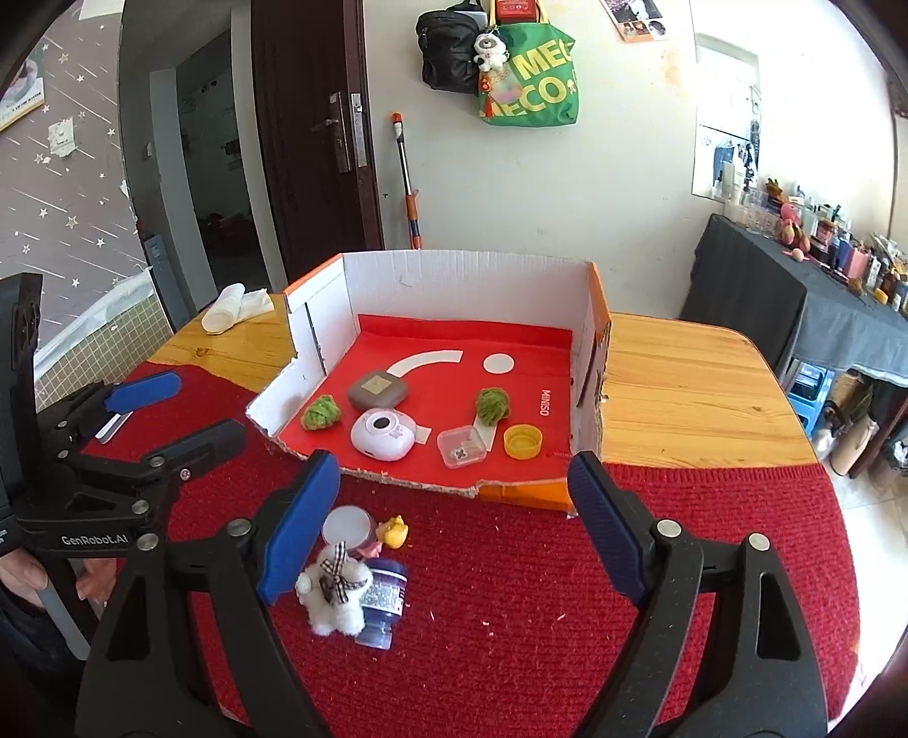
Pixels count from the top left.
**Which is the far one, the plush toy near (332, 585) or the yellow cap near (521, 439)?
A: the yellow cap
B: the plush toy**
A

**Edge to edge, how wide is the yellow cap near (521, 439)?
A: 4.7 cm
B: 11.2 cm
C: 3.0 cm
D: 7.2 cm**
C

